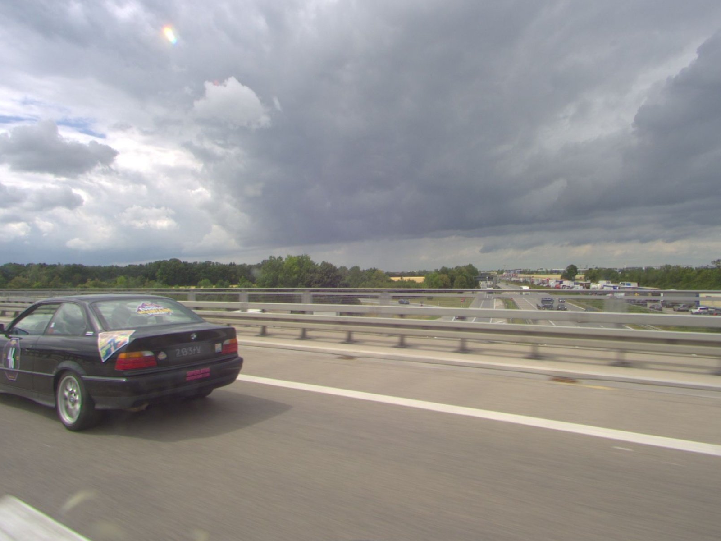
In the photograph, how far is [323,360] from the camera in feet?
27.6

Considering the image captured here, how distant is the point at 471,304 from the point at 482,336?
1.46 meters

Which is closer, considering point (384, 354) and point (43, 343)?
point (43, 343)

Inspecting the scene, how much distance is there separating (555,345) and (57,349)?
279 inches

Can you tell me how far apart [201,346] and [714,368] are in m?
7.52

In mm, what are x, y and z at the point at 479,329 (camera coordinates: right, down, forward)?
(2189, 1043, 8140)

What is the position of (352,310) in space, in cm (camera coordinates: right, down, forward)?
(-19, 87, 990)

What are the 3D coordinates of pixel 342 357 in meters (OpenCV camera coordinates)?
(-0.37, 1.69, 8.87)

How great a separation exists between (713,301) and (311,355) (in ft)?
23.7

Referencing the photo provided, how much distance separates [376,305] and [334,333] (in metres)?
1.32

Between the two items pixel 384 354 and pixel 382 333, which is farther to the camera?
pixel 382 333

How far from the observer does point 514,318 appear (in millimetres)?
8007

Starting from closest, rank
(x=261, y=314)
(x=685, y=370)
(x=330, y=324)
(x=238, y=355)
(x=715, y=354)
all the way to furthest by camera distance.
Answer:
(x=238, y=355), (x=715, y=354), (x=685, y=370), (x=330, y=324), (x=261, y=314)

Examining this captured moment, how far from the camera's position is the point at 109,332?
16.3 feet

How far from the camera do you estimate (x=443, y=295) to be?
9.88 metres

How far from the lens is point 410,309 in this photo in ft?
29.9

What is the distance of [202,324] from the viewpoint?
191 inches

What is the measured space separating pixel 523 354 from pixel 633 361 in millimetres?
1763

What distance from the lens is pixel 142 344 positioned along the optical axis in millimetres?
4017

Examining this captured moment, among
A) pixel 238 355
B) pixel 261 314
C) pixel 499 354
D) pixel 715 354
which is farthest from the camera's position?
pixel 261 314

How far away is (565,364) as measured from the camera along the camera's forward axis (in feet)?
24.0

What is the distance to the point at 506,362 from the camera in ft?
25.0

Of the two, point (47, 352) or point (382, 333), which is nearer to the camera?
point (47, 352)
